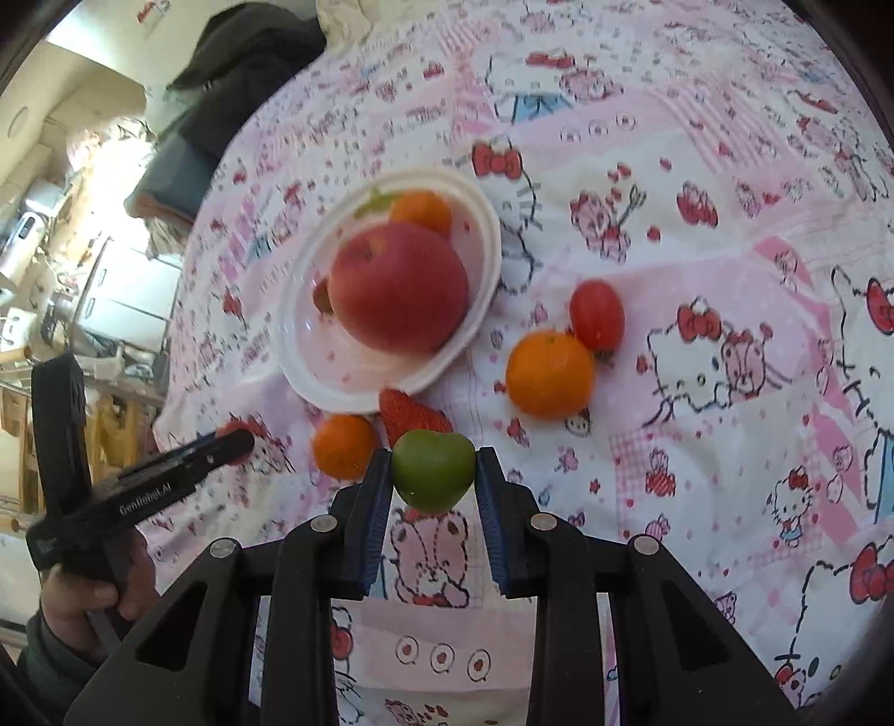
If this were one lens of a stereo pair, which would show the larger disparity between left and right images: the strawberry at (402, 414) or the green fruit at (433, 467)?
the green fruit
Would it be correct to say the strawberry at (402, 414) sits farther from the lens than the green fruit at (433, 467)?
yes
